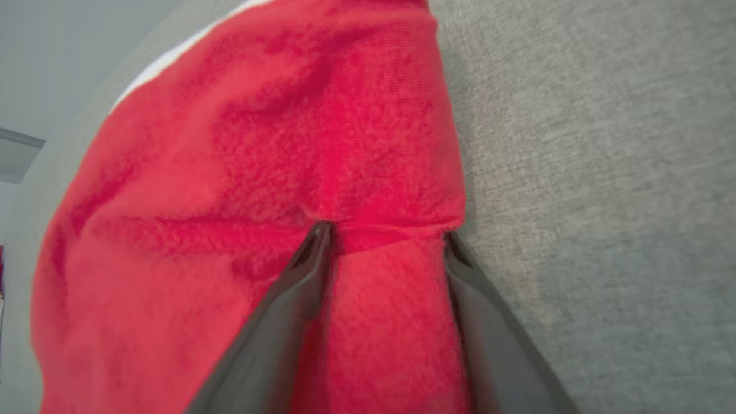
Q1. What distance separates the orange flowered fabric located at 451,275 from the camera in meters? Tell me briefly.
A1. No orange flowered fabric in view, so I can't say.

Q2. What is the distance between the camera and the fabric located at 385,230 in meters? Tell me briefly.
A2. It's 0.094 m away.

